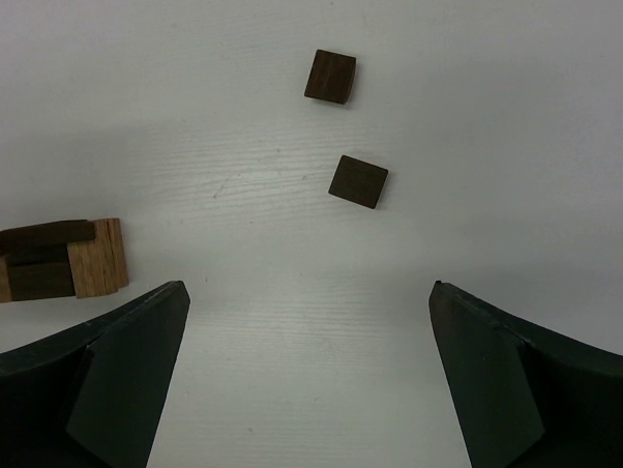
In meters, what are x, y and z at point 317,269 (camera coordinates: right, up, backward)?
(0.004, -0.028, -0.316)

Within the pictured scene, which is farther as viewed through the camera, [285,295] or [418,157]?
[285,295]

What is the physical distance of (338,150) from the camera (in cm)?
30.7

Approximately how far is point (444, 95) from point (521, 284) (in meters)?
0.146

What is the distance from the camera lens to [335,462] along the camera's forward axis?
325 mm

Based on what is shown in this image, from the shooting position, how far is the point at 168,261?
33.8 centimetres

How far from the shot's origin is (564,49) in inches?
10.90

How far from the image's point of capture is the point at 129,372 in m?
0.104

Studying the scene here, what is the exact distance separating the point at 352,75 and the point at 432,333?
19.7 centimetres

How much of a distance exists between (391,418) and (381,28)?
294 mm

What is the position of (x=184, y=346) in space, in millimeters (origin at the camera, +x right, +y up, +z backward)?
(-107, -94, -340)

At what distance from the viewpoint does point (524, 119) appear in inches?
11.19

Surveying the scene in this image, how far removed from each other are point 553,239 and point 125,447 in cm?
29.0

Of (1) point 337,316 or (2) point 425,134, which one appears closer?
(2) point 425,134

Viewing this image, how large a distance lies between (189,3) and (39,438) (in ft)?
1.101

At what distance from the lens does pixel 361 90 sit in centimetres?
30.1

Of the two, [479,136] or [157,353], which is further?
[479,136]

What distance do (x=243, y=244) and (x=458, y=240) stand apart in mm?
164

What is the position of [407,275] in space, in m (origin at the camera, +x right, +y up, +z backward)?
(0.071, -0.031, -0.305)

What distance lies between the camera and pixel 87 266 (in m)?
0.318

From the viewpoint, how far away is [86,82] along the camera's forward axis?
1.114 ft
